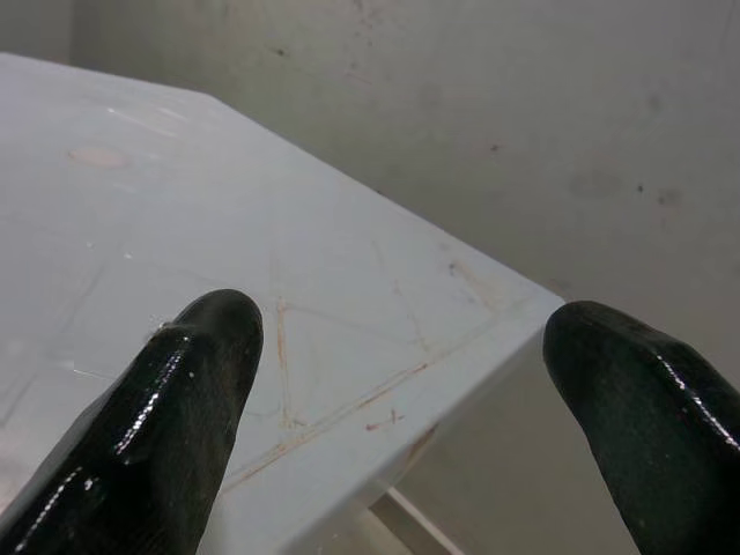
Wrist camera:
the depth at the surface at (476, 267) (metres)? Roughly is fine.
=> 0.54 m
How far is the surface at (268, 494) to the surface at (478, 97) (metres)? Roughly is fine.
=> 0.81 m
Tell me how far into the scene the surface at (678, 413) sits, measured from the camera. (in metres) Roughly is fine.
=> 0.07 m
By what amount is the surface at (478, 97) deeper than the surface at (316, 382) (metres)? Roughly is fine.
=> 0.59 m
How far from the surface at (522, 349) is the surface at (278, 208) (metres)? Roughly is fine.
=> 0.27 m
